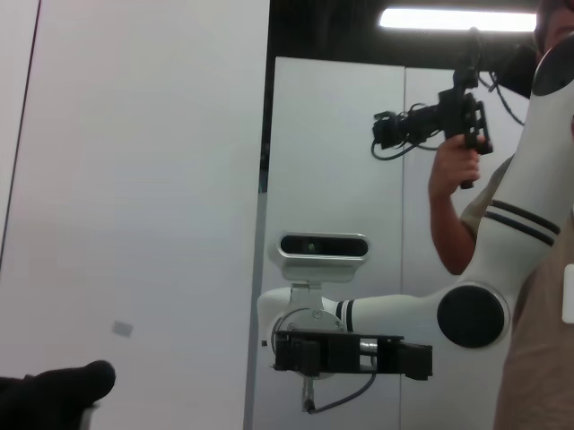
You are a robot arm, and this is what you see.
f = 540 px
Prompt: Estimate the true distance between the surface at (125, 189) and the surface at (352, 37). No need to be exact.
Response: 4.1m

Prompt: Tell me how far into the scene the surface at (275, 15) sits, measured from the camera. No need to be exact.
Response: 4.6m

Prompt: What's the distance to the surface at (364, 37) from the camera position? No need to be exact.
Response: 4.6m

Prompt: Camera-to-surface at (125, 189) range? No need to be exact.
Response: 0.9m

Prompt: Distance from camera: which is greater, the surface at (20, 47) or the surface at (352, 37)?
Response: the surface at (352, 37)

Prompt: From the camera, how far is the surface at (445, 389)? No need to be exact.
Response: 1.5m

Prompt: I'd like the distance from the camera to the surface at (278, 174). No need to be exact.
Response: 1.6m

